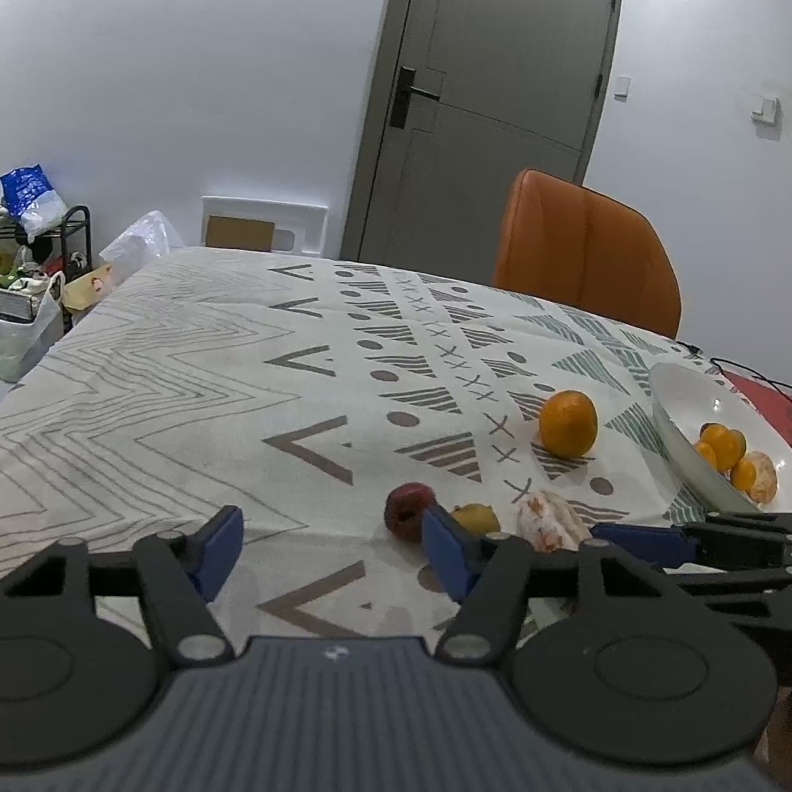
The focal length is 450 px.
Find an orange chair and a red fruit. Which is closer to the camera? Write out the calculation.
Orange chair: at (586, 253), depth ~ 72.3 cm
Red fruit: at (407, 511), depth ~ 18.3 cm
Depths: 18.3 < 72.3
Closer to the camera: red fruit
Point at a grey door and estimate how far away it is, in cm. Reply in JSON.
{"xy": [485, 116], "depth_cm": 131.1}
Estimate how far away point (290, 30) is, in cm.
112.4
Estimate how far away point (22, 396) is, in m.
0.214
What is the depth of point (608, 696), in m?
0.043
